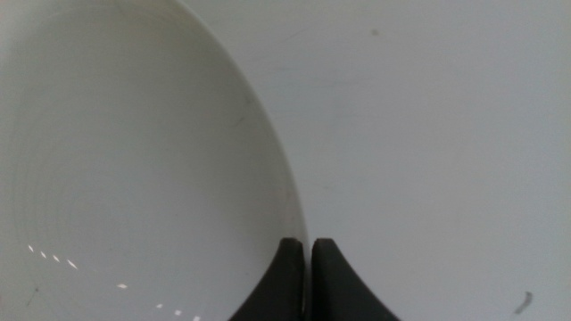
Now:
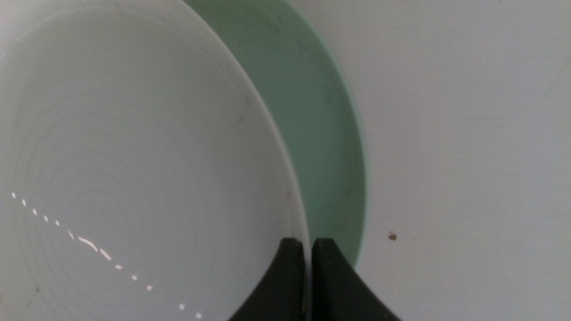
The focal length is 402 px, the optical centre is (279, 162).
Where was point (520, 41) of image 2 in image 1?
hidden
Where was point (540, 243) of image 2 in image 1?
hidden
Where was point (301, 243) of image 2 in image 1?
on the gripper
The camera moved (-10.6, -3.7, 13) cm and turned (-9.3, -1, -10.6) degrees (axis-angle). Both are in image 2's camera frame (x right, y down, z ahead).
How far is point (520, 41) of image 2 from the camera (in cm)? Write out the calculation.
Same point in image 1: hidden, so can't triangulate
Depth by eye ≈ 15.1 cm
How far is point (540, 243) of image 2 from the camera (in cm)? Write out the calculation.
Same point in image 1: hidden, so can't triangulate
Depth by eye ≈ 15.1 cm
